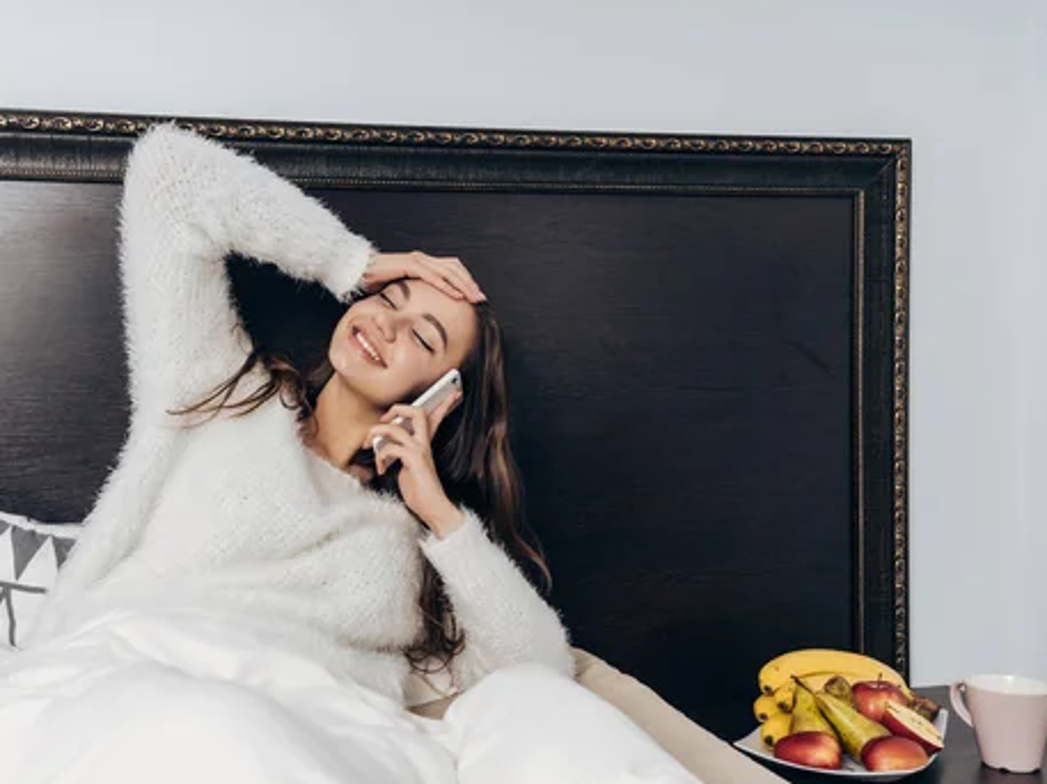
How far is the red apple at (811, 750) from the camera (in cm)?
160.4
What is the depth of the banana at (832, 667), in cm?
183.0
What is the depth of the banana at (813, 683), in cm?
176.7
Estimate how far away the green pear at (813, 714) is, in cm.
168.8
